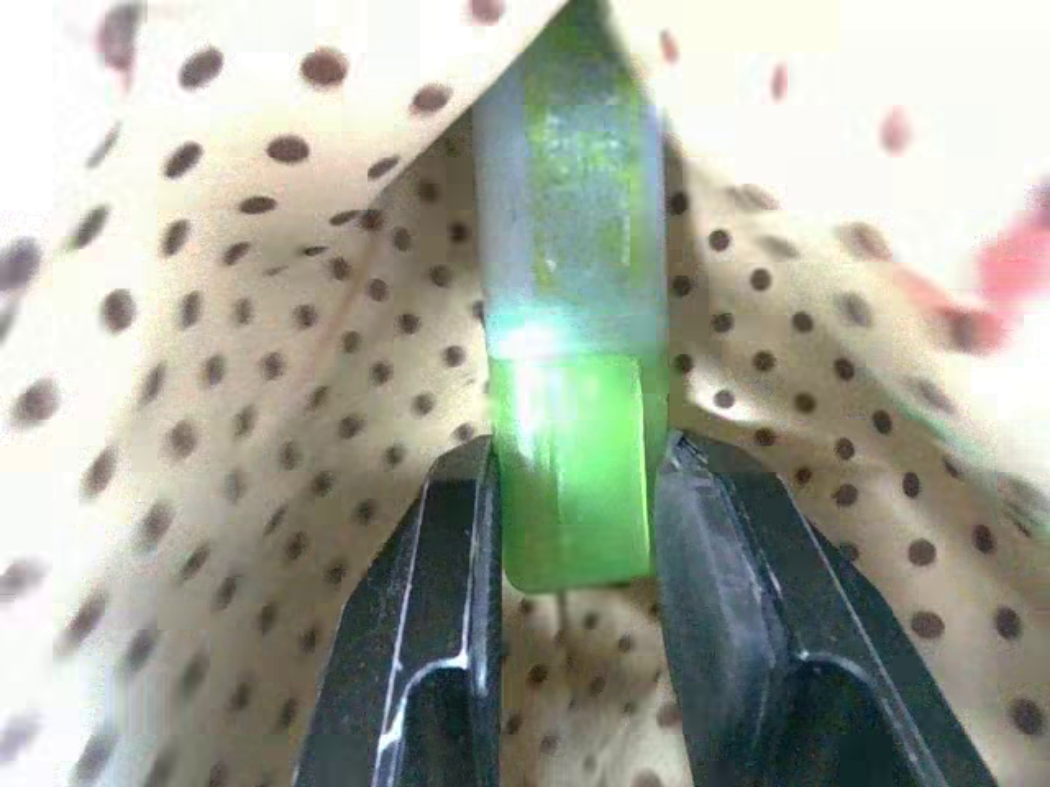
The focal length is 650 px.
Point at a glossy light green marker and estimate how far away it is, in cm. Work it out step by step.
Location: (566, 131)
Opposite edges: (485, 299), (664, 291)
Span in pixels = sqrt((664 - 485)^2 + (299 - 291)^2) = 179 px
True span: about 2.5 cm
Depth = focal length * true span / span in pixels = 650 * 2.5 / 179 = 9.1 cm
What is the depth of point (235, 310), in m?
0.086
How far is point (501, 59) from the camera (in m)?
0.079
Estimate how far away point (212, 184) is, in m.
0.069
